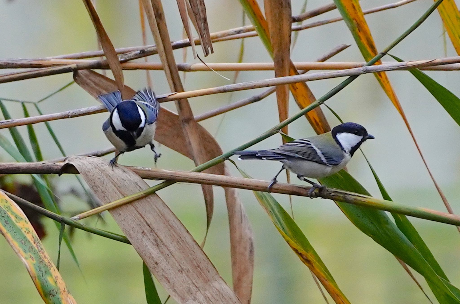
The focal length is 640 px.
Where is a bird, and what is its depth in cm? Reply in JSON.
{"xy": [314, 153], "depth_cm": 61.4}
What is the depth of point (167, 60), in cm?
53.1
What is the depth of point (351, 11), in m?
0.499
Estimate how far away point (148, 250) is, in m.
0.464
